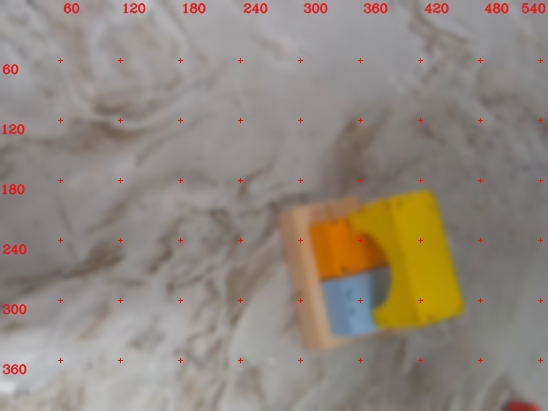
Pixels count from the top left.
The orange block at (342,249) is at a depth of 248 millimeters.
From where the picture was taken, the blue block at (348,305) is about 241 millimeters away.
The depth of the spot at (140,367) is 198 millimeters.
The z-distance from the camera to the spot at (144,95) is 236 millimeters.
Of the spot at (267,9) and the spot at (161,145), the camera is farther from the spot at (267,9).
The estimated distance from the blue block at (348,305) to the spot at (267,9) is 177 millimeters.
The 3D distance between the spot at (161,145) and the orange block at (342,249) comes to 108 millimeters.
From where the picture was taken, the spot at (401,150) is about 338 millimeters away.
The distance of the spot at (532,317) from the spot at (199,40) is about 301 millimeters.
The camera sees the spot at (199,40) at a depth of 265 millimeters.
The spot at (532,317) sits 376 millimeters from the camera.
